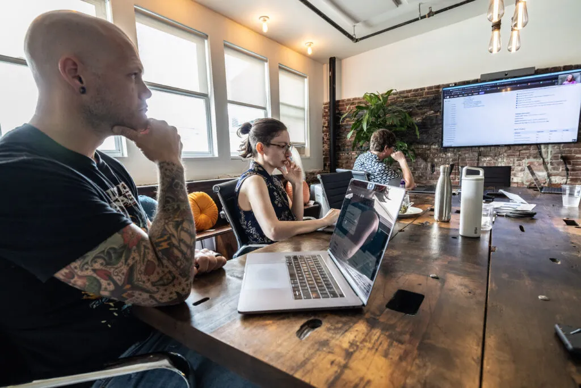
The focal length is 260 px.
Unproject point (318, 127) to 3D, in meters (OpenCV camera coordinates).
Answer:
(0.58, -1.36, 5.43)

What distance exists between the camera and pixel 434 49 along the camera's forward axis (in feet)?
13.8

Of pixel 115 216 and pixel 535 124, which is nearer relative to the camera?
pixel 115 216

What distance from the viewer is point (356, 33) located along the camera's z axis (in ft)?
13.9

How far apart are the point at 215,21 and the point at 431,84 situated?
3377 mm

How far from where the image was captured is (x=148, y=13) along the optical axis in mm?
2932

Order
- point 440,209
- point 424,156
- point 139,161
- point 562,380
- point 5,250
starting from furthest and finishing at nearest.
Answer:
1. point 424,156
2. point 139,161
3. point 440,209
4. point 5,250
5. point 562,380

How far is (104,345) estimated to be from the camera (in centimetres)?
69

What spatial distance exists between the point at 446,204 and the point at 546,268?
61 cm

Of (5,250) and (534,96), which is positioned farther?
(534,96)

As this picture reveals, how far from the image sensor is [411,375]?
1.37 feet

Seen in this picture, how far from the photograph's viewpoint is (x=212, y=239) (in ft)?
9.25

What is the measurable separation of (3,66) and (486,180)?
4.92 metres

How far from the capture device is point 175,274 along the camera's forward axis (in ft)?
2.15

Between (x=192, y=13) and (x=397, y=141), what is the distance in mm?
3467

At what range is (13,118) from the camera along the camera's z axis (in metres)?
2.27

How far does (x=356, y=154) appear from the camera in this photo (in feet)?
17.1

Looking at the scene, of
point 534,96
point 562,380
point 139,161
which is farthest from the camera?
point 534,96

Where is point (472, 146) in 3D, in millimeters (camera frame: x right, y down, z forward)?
(2728, -715, 3971)

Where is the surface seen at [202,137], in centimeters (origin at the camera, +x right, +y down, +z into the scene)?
(-120, -76, 360)

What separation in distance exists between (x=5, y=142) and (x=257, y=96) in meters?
3.90

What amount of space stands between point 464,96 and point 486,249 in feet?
12.5

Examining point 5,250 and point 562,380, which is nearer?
point 562,380
